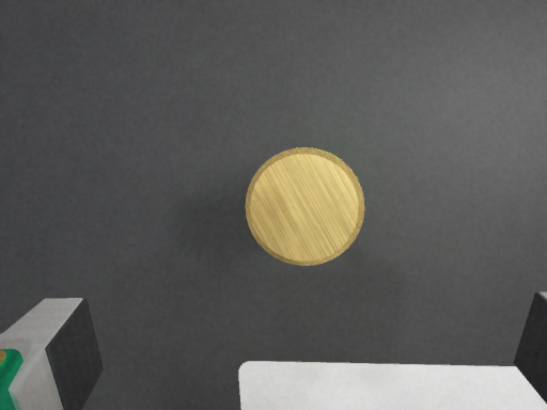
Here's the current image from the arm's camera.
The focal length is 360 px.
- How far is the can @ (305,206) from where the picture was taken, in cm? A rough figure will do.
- 22 cm
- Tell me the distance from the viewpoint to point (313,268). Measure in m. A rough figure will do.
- 0.34 m
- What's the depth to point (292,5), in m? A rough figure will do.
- 0.31 m
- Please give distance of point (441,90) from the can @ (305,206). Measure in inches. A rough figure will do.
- 7 in
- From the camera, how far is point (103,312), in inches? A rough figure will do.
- 15 in
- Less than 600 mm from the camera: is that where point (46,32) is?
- yes
